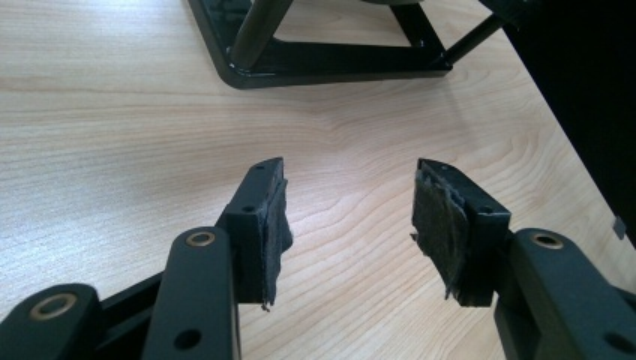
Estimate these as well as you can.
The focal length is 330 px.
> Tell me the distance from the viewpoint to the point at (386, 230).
Along the camera's viewing axis, the point at (386, 230) is 8.8 in out.
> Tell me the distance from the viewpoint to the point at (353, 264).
Along the camera's viewing axis, the point at (353, 264) is 7.8 in out.
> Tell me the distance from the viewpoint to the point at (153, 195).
Along the camera's viewing axis, the point at (153, 195) is 6.0 in out.
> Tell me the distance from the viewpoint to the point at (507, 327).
Along the camera's viewing axis, the point at (507, 327) is 2.8 in out.
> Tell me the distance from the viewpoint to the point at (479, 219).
Along the camera's viewing axis, the point at (479, 219) is 2.9 in out.
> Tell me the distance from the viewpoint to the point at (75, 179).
Along the camera's viewing axis, the point at (75, 179) is 5.4 in out.
